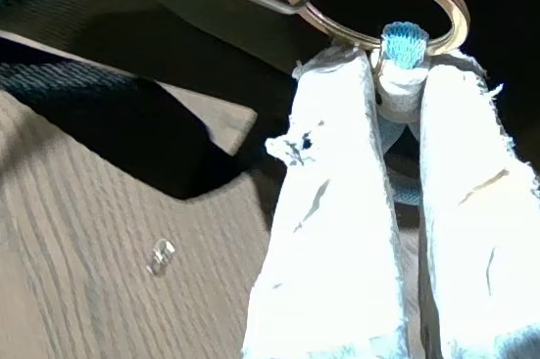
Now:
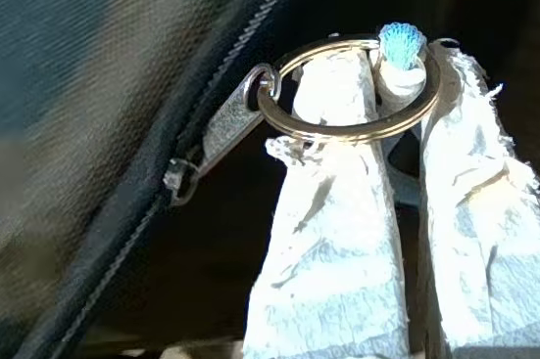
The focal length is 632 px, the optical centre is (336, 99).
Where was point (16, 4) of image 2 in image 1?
out of view
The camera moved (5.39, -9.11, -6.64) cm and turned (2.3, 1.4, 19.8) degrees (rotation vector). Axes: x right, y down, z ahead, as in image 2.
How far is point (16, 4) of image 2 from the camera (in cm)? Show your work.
Match in image 1: out of view, so can't triangulate
Estimated depth: about 15.8 cm
